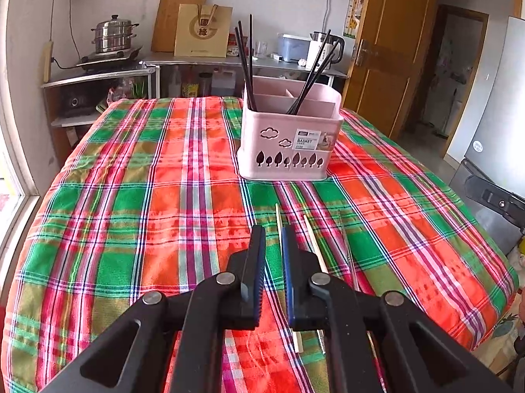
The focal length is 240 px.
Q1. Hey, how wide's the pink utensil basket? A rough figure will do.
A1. 0.14 meters

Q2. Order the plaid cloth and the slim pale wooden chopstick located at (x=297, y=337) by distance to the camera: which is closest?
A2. the slim pale wooden chopstick

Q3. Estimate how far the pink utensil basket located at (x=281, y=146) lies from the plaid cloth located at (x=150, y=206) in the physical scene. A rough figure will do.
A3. 0.20 meters

